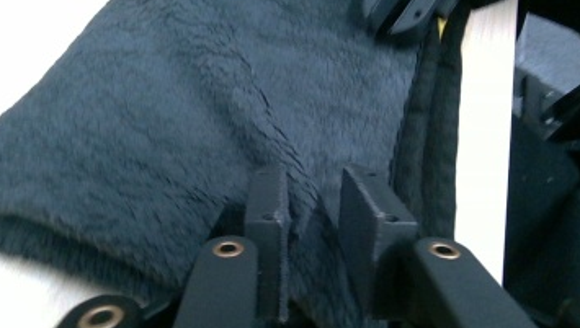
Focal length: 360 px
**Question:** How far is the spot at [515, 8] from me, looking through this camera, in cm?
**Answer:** Depth: 23.9 centimetres.

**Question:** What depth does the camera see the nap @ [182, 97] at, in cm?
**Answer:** About 11.7 centimetres from the camera.

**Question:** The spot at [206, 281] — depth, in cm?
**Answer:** Depth: 6.0 centimetres.

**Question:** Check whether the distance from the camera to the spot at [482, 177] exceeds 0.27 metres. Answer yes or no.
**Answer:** No

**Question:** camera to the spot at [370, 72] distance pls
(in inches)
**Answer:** Approximately 6.3 inches.

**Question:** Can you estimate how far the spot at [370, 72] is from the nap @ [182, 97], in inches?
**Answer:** 3.4 inches

